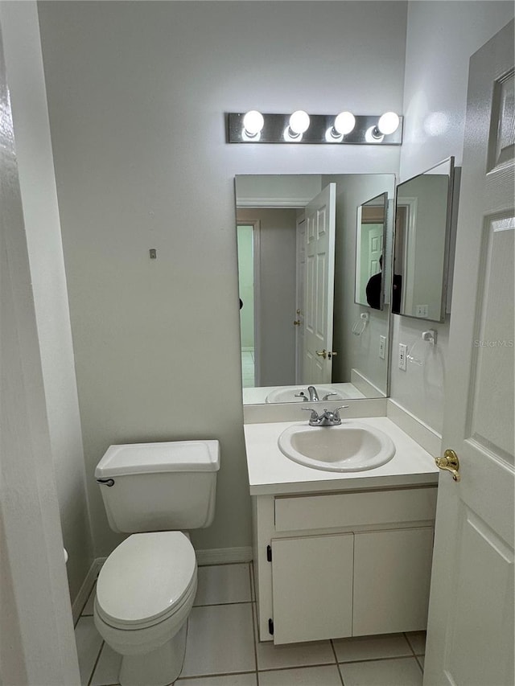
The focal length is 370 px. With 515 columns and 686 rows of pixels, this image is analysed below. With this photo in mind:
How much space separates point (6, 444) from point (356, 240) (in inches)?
63.6

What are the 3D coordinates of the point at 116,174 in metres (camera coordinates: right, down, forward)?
(-0.60, -0.72, 1.60)

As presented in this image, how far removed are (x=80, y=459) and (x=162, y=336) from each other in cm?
71

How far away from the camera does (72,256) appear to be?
165 cm

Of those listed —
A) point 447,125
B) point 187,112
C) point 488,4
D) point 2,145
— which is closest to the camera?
point 2,145

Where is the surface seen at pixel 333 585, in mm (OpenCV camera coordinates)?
(282, 903, 1390)

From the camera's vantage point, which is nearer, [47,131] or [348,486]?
[348,486]

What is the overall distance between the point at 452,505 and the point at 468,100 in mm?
1114

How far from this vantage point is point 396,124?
1580 millimetres

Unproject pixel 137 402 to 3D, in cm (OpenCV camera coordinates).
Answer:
(-58, 28, 179)

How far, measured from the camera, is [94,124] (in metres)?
1.56

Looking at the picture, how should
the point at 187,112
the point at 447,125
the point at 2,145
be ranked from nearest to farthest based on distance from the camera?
1. the point at 2,145
2. the point at 447,125
3. the point at 187,112

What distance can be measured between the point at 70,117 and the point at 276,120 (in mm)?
856

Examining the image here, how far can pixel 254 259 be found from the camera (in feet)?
5.64

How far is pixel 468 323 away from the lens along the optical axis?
3.22 ft

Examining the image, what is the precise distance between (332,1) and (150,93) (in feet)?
2.76

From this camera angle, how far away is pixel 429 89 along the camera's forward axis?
1.42 metres

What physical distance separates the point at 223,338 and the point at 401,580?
3.98ft

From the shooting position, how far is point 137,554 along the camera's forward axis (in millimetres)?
1431

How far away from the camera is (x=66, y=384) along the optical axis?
1.65 metres

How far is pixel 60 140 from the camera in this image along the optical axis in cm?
156

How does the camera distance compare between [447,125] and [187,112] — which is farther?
[187,112]

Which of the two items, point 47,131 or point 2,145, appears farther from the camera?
point 47,131
